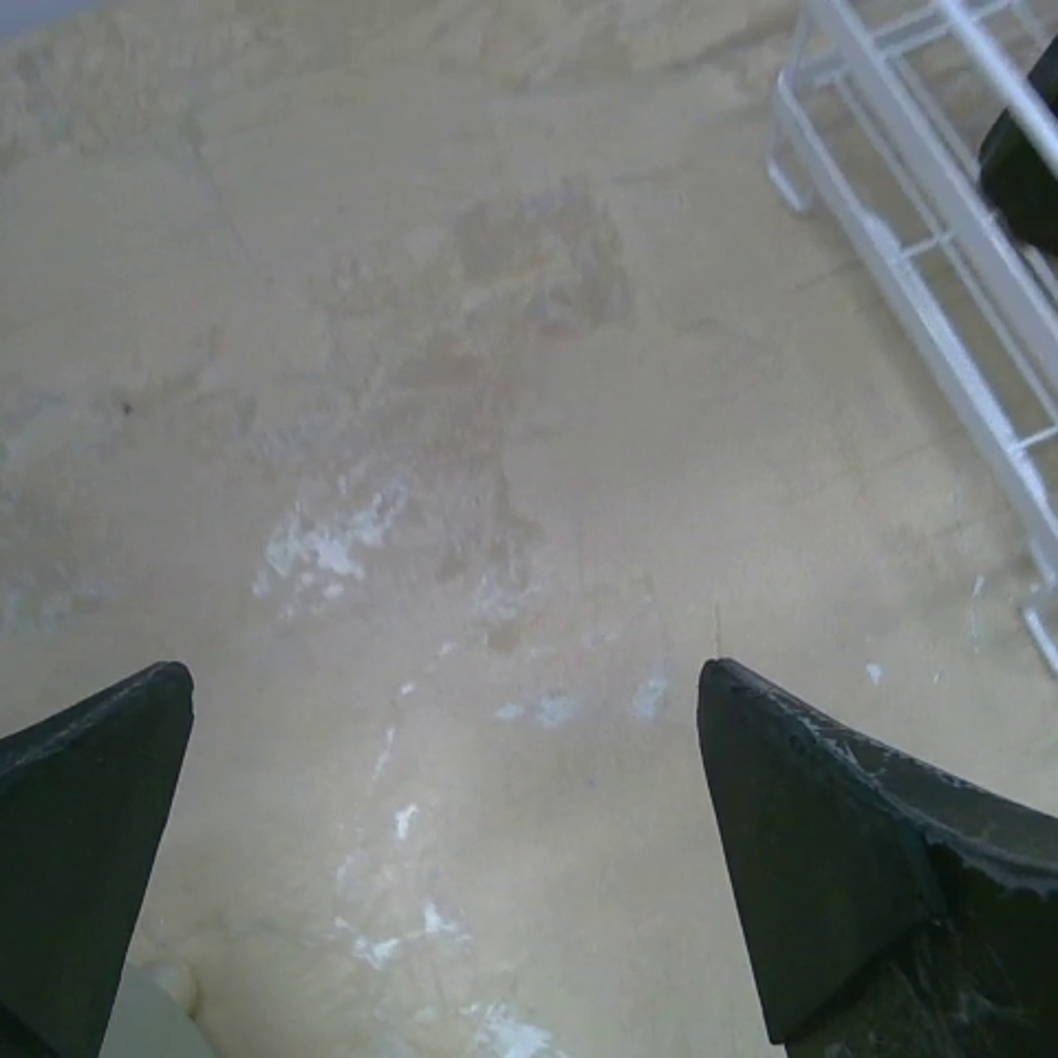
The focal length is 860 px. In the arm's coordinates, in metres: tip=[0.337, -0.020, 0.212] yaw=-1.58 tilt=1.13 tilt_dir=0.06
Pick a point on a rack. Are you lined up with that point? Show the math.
Rack: pixel (891, 87)
Spot straight below the gripper: (533, 745)
Gap right in the picture ≈ 0.127 m
Gap up in the picture ≈ 0.200 m
Picture right, in the arm's axes = (cos(yaw), sin(yaw)) = (cos(-1.58), sin(-1.58)) = (-0.009, -1.000)
Picture up, in the arm's axes = (-sin(yaw), cos(yaw)) = (1.000, -0.009)
Move = gap right * picture right + gap up * picture up = 0.127 * (-0.009, -1.000) + 0.200 * (1.000, -0.009) = (0.199, -0.129) m
Goal = tip + move = (0.337, -0.020) + (0.199, -0.129) = (0.536, -0.149) m
Length of the move = sqrt(0.199^2 + (-0.129)^2) = 0.237 m
Lined up (within 0.02 m)? 0.237 >= 0.02, so no
